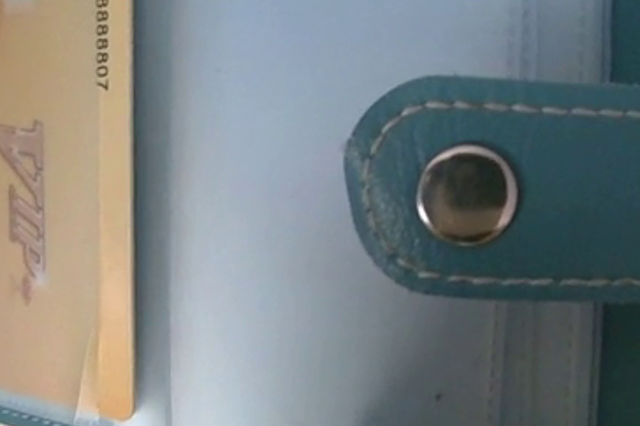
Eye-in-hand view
Depth from the camera, the metal snap as reference: is the orange VIP card closer or farther?
Farther

Would the orange VIP card need to be nudged right or left to be horizontally centred in the image?
Right

For the orange VIP card to end up at the metal snap, does it shift right or left?
Right

